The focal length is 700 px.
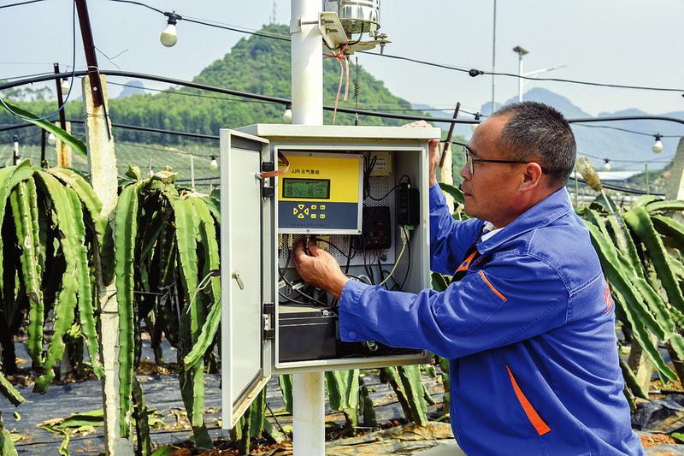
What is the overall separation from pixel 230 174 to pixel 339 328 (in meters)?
0.66

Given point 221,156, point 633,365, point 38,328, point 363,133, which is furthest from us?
point 633,365

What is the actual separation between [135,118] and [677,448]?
39.3 metres

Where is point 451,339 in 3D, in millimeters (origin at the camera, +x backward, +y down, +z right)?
(-2035, 321, 315)

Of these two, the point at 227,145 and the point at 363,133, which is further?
the point at 363,133

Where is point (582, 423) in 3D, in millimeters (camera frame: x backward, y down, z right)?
(-2004, 557, 684)

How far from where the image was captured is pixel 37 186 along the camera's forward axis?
3332mm

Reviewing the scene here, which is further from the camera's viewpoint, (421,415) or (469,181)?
(421,415)

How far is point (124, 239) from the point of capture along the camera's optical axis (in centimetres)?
332

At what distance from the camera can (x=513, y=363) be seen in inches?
81.0

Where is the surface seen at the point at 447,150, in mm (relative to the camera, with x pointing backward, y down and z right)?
(-5516, -609, 826)

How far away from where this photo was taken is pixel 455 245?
2.75 metres

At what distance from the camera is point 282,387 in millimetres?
3801

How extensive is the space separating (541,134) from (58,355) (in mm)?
2297

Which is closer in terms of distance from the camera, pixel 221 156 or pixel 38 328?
pixel 221 156

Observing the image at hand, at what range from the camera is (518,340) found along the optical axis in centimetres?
202

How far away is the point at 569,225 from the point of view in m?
2.12

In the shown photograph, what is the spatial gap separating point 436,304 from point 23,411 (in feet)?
13.7

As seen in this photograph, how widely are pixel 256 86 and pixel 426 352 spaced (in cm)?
5450

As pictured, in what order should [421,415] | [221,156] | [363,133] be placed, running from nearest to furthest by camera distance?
[221,156] < [363,133] < [421,415]

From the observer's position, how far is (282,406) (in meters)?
5.22

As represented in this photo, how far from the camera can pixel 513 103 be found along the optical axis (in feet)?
7.31

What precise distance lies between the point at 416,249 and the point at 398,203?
0.19 m
